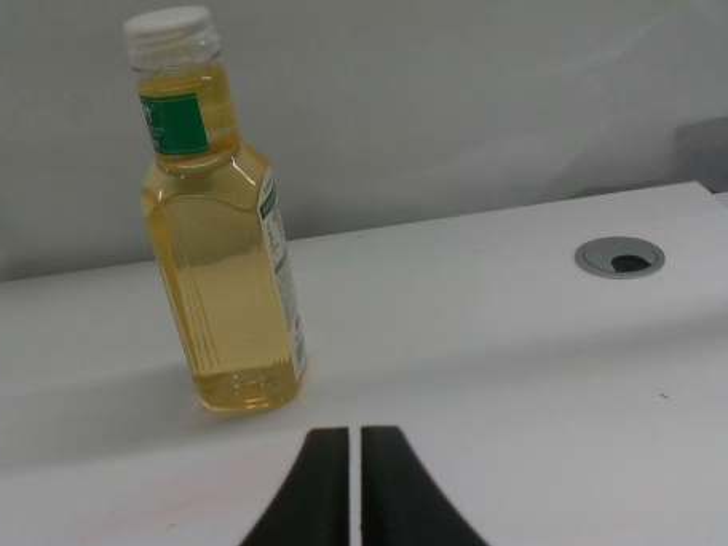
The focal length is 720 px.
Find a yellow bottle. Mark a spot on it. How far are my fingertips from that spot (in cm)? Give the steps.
Where the fingertips would meet: at (366, 485), depth ≈ 11.9 cm
Yellow bottle: at (221, 240), depth ≈ 32.9 cm
Forward = object depth - fingertip depth = 32.9 - 11.9 = 21.0 cm
Right of the fingertips ≈ -5.3 cm
Down from the fingertips ≈ -5.5 cm
Straight-line distance = √(forward² + right² + down²) = √(21.0² + (-5.3)² + (-5.5)²) = 22.3 cm
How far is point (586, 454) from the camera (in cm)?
33.4
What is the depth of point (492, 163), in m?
0.585
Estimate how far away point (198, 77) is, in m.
0.300
